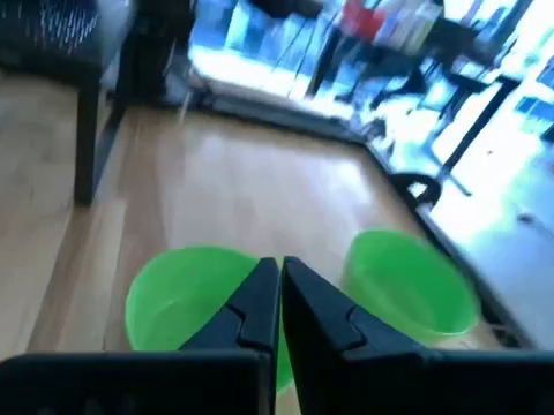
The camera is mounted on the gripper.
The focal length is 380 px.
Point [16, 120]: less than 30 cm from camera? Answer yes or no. no
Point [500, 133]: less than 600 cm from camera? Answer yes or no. yes
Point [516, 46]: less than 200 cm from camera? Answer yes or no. no
